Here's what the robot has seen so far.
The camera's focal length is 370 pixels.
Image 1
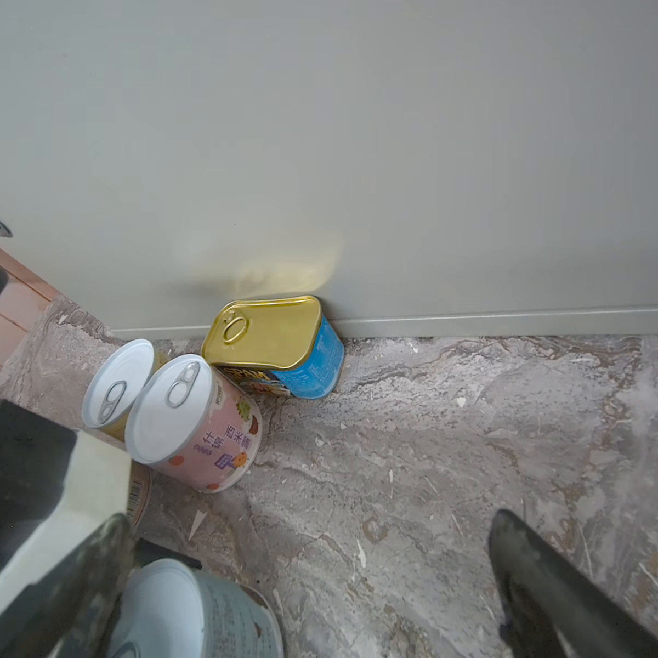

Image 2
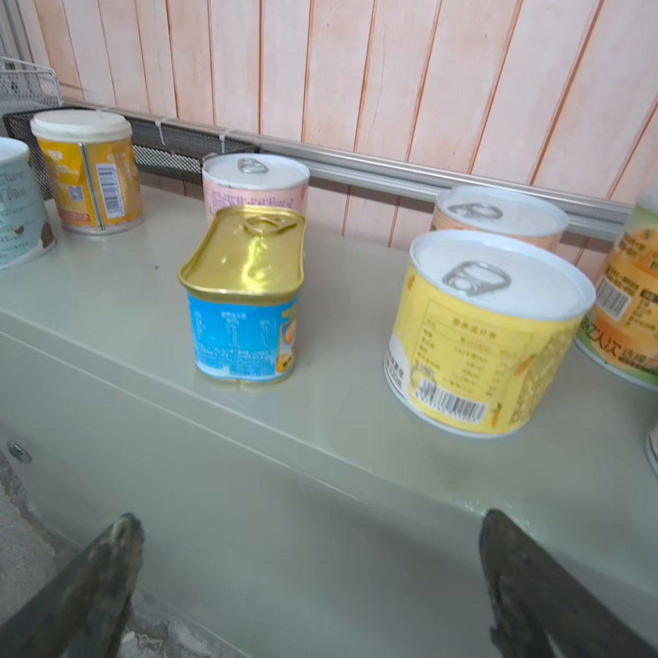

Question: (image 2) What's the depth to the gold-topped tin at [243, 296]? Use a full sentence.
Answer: The distance between the lens and the gold-topped tin at [243, 296] is 15.2 centimeters.

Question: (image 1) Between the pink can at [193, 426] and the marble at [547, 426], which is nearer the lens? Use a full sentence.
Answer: Looking at the marble at [547, 426] and the pink can at [193, 426], what sits nearer the lens is the marble.

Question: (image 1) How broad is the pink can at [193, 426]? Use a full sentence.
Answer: A gripper closing on the pink can at [193, 426] needs an opening of about 9.5 centimeters.

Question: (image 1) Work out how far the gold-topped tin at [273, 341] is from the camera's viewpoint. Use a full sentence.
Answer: Along the camera's viewing axis, the gold-topped tin at [273, 341] is 25.5 centimeters out.

